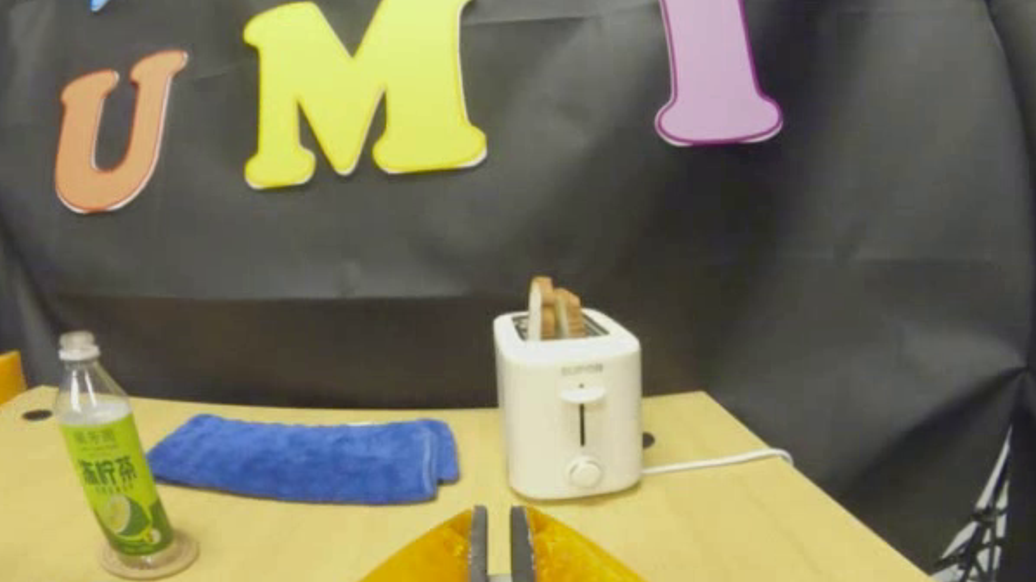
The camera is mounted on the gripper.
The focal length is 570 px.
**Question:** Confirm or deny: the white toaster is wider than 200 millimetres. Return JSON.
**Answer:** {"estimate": false}

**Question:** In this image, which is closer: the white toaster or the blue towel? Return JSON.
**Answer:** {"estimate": "white toaster"}

